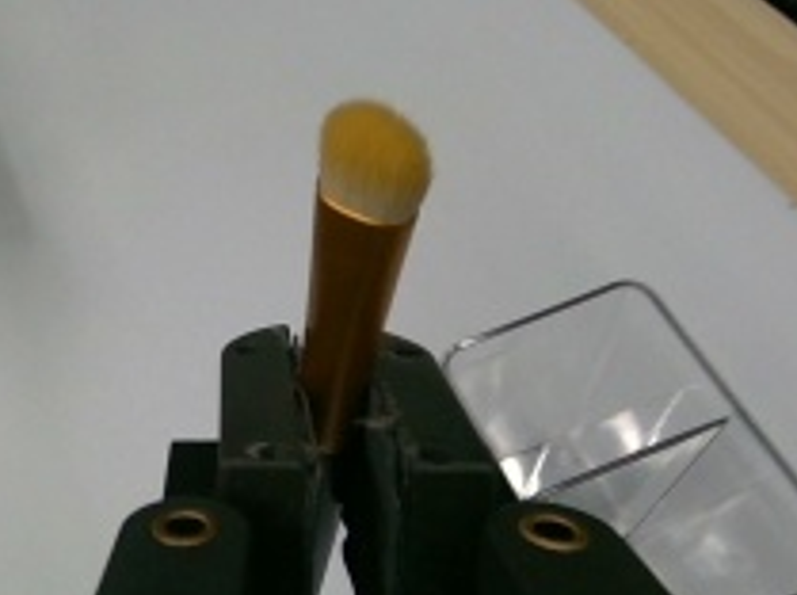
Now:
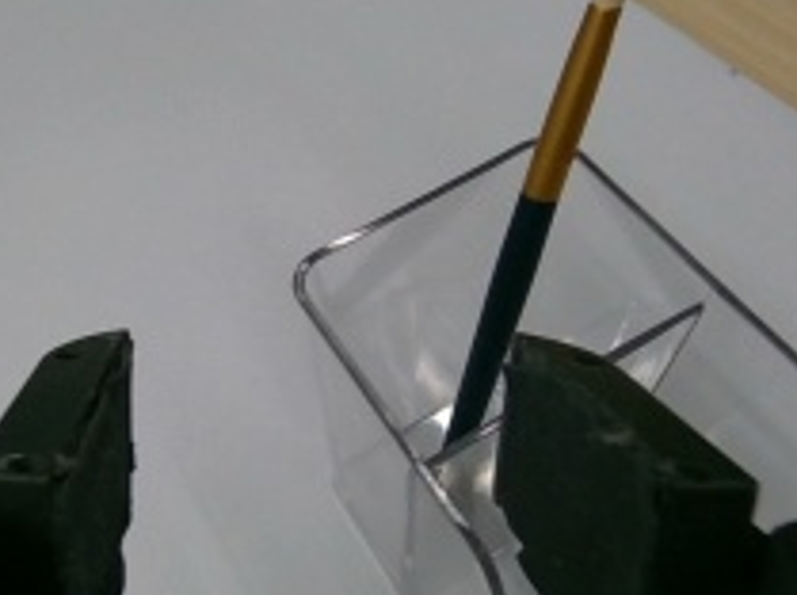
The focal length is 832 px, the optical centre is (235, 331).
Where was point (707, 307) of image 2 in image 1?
[730, 421]
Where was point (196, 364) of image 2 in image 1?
hidden
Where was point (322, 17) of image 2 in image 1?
[443, 115]
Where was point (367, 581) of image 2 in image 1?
hidden
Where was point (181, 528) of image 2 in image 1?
hidden
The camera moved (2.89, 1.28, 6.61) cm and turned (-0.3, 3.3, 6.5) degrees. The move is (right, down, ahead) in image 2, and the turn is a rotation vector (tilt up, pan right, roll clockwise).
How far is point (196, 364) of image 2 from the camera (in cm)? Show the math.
Match in image 1: hidden, so can't triangulate
Depth: about 26.5 cm
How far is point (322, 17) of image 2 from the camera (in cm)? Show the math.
Match in image 1: (443, 115)
Lens distortion: small
Without the rotation = (443, 115) rotated by (0.3, -3.3, -6.5) degrees = (367, 94)
Disparity in y = 94 - 17 = 77 px
Pixels from centre = 94 - 331 = -237 px
Depth = (focal length * move down - pixels from centre * move ahead) / disparity = (832 * 1.28 - (-237) * 6.61) / 77 = (1064.96 - (-1566.57)) / 77 = 2631.53 / 77 = 34.2 cm
